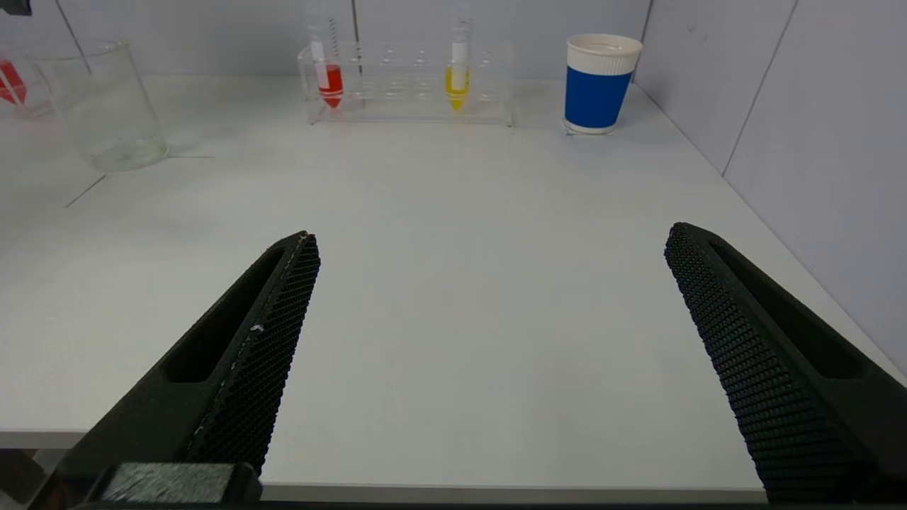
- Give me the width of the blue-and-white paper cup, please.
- 0.063 meters
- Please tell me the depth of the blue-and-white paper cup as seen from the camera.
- 0.456 meters
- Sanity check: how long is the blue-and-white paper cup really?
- 0.107 meters
